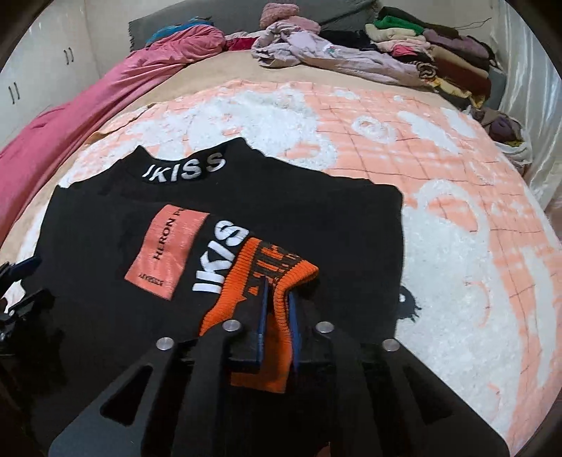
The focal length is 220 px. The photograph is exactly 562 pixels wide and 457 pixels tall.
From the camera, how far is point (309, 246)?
0.420 feet

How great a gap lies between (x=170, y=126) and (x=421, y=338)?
41.2cm

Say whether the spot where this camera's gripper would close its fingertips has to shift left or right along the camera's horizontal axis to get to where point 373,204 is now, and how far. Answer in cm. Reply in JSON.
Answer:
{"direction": "right", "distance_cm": 6.2}

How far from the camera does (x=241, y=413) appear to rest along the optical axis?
79 mm

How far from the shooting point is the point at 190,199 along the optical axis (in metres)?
0.17

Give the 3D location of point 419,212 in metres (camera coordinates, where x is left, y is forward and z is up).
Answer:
(-0.129, 0.168, 0.017)

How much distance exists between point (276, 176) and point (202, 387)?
15.4cm

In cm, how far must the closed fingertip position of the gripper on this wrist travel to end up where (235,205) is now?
7.0

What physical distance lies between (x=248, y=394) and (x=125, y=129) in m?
0.49

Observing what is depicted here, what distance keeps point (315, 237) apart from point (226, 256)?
0.179 ft

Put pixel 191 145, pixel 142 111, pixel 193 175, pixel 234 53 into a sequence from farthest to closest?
pixel 234 53, pixel 142 111, pixel 191 145, pixel 193 175

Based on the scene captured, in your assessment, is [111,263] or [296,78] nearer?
[111,263]

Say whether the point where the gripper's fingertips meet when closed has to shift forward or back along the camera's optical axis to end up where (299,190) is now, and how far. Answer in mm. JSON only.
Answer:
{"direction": "forward", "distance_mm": 28}

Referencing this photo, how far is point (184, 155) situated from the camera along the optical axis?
0.23m

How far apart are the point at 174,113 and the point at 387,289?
431 millimetres

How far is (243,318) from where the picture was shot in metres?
0.08

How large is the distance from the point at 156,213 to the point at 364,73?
639 mm

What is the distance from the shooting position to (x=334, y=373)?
52 millimetres

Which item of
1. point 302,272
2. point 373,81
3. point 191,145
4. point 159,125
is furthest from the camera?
point 373,81

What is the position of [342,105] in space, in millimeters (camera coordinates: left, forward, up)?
(-105, 306, 209)

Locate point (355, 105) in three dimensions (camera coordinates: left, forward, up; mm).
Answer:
(-130, 309, 214)

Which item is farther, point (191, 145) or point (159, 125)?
point (159, 125)

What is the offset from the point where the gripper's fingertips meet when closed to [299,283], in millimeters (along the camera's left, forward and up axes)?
(-10, -20, 9)

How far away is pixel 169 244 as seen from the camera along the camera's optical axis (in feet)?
0.43

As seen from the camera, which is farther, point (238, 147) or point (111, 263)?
point (238, 147)

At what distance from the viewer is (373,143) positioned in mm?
231

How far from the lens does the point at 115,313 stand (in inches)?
3.96
